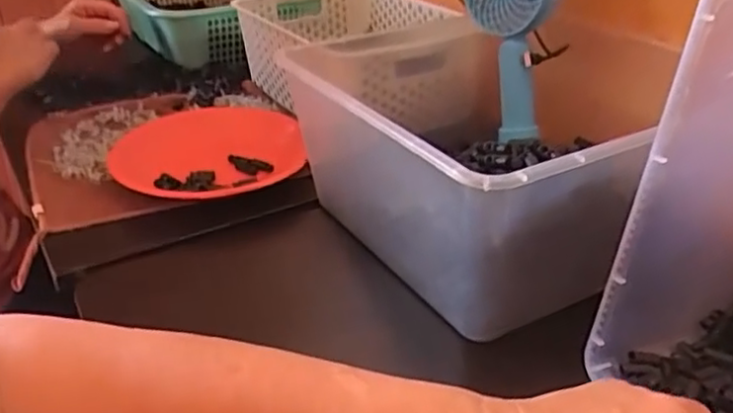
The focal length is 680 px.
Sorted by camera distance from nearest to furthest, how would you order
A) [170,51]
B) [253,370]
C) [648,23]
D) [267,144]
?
[253,370] → [648,23] → [267,144] → [170,51]

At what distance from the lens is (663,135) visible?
37.2 cm

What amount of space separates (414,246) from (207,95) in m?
0.501

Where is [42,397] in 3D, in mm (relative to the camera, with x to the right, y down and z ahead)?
(-133, 79, 280)

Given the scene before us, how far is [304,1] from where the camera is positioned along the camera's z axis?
3.109 ft

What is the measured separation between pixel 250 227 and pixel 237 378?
0.324 metres

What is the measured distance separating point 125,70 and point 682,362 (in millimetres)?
872

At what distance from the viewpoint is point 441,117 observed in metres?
0.759

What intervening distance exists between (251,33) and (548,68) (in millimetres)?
392

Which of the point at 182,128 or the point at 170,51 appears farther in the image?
the point at 170,51

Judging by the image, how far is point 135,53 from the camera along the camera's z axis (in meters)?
1.048

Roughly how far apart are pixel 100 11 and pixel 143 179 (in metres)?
0.410

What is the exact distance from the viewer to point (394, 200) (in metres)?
0.490

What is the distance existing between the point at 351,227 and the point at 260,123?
0.708 ft

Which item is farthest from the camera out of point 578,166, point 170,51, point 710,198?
point 170,51

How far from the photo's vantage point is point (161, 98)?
83.7 cm

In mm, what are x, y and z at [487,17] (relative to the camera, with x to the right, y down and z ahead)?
(120, -188, 675)

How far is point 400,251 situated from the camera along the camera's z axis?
509 mm

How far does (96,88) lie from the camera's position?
3.036 ft

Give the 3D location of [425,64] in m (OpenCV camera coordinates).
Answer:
(0.061, -0.147, 0.705)

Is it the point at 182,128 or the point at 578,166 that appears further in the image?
the point at 182,128

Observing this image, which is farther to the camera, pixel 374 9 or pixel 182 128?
pixel 374 9

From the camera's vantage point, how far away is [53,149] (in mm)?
736
